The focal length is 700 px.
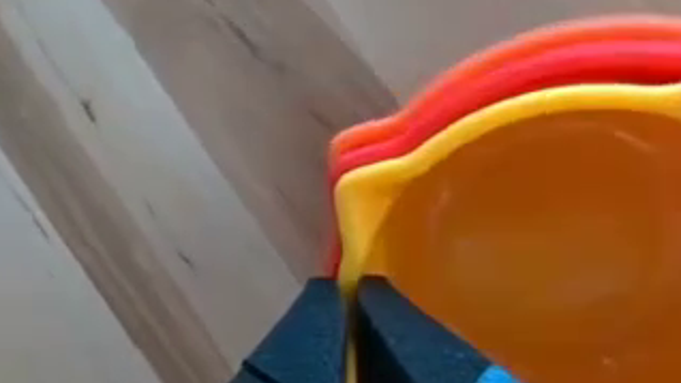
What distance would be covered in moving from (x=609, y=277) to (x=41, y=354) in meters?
0.14

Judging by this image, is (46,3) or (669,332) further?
(46,3)

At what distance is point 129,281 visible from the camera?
0.17 meters

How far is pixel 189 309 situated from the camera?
6.79 inches

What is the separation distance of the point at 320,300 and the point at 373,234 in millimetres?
16

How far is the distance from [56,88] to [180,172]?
0.04 m

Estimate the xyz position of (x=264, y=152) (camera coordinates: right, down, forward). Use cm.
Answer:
(-1.9, -0.9, 16.8)

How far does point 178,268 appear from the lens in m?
0.17

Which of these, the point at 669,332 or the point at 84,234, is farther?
the point at 84,234

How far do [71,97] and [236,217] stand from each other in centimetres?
5.1

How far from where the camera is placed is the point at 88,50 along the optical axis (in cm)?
16.7

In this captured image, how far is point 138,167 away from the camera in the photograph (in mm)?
170

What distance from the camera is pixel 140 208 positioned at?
171 mm

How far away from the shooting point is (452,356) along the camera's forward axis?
0.08 metres

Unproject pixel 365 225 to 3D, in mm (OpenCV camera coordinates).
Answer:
(3, 5, 105)

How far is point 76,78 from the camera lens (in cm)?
16.8

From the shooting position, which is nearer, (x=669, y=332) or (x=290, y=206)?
(x=669, y=332)

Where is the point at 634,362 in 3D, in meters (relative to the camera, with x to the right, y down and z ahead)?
(0.053, 0.031, 0.131)

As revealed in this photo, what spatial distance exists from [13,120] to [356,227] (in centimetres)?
11.0

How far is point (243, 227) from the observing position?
0.17 meters

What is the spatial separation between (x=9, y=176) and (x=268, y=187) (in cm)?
6.7
